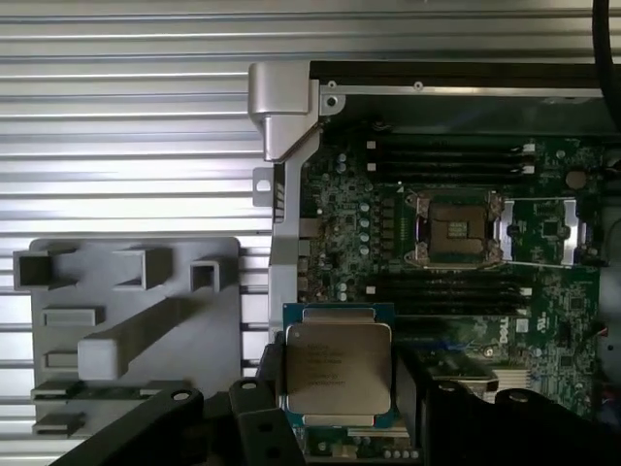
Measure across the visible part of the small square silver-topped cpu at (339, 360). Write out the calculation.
Real span ≈ 3.7 cm
Endpoints: (339, 323), (339, 424)
Apparent span = 424 - 323 = 101 px
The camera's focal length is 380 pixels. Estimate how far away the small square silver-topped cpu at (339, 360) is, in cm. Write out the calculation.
Depth = focal length · real span / apparent span = 380 · 3.7 / 101 = 13.9 cm
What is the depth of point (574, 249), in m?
0.325
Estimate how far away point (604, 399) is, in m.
0.381
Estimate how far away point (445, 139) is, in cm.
37.0
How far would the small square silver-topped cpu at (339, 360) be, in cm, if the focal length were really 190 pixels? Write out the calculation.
Depth = focal length · real span / apparent span = 190 · 3.7 / 101 = 7.0 cm
